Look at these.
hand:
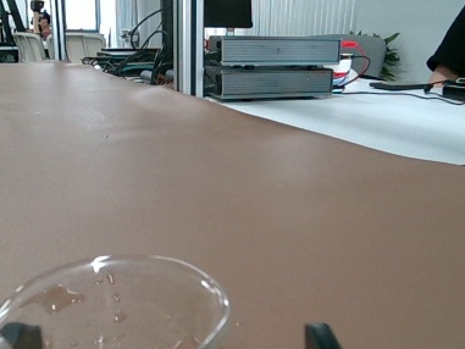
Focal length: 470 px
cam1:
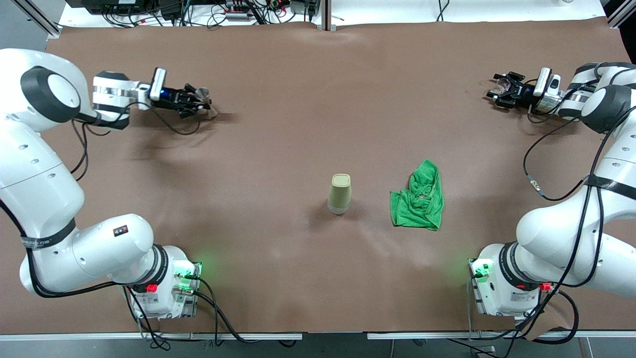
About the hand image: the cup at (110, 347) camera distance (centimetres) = 16
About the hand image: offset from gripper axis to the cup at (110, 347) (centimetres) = left by 2, down by 0
